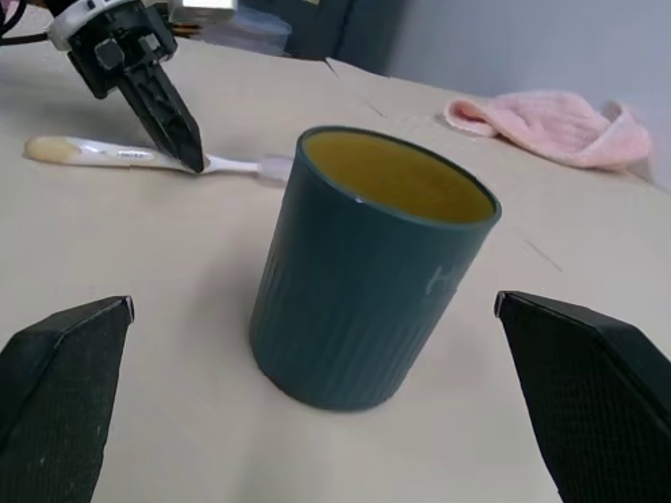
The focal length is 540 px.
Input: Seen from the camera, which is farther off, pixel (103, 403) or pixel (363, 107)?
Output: Pixel (363, 107)
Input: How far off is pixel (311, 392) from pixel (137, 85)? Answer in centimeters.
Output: About 22.0 cm
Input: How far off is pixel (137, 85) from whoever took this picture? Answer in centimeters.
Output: About 32.0 cm
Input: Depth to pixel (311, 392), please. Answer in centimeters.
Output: About 21.8 cm
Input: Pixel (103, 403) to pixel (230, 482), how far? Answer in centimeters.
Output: About 11.7 cm
